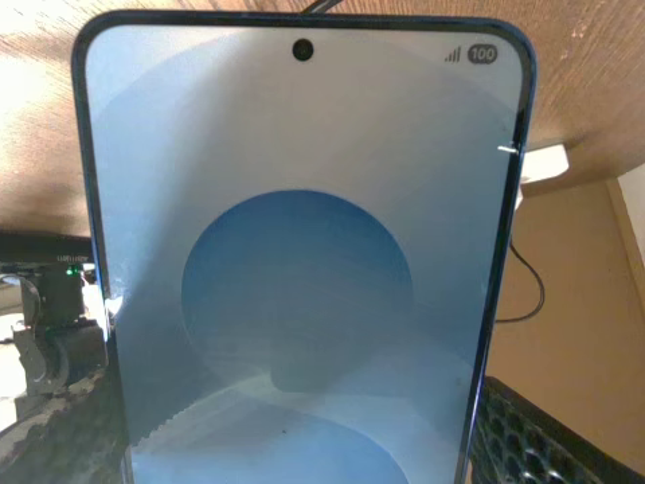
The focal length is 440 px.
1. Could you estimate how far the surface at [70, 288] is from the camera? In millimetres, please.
480 mm
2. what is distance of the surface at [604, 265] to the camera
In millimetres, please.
823 mm
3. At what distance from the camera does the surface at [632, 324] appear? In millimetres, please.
802 mm
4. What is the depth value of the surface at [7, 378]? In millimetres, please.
475 mm
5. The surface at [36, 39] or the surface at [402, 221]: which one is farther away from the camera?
the surface at [36, 39]
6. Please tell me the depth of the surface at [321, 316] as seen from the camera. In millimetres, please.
82 mm
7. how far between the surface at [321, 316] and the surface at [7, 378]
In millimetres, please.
549 mm
